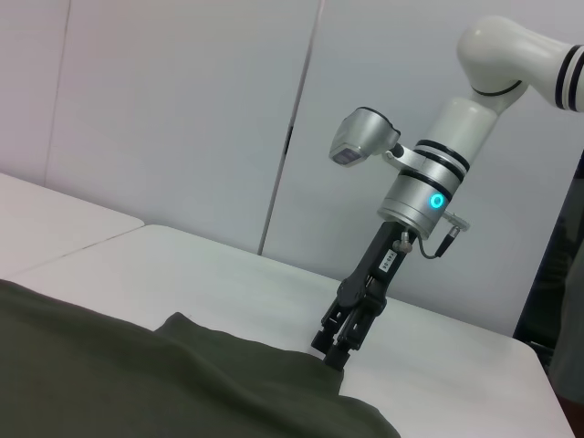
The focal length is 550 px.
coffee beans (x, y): Not in this picture
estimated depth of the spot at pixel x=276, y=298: 68.8cm
